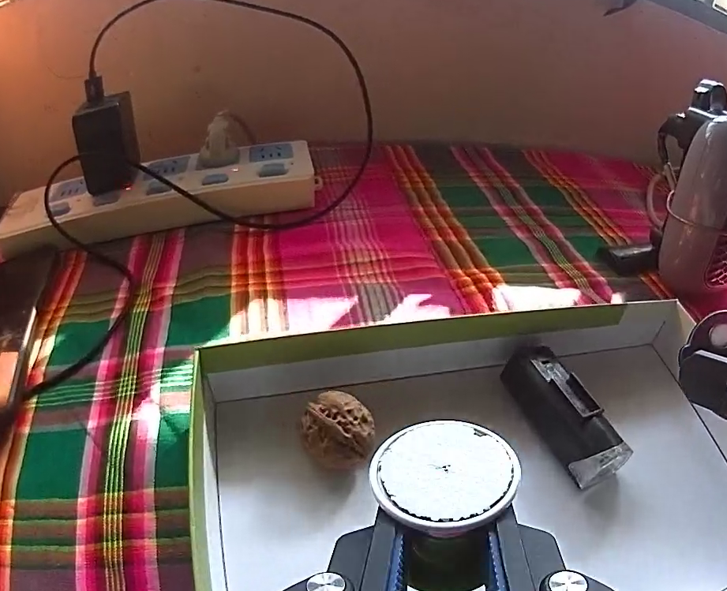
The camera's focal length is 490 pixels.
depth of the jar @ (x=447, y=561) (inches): 3.7
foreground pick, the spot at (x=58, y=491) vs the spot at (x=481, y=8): spot at (x=58, y=491)
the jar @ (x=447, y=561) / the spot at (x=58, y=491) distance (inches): 6.8
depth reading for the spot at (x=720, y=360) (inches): 4.9
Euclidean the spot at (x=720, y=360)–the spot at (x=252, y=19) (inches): 16.1
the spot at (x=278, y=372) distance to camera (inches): 7.9
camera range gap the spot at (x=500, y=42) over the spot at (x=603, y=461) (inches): 9.2
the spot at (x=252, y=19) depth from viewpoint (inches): 14.2
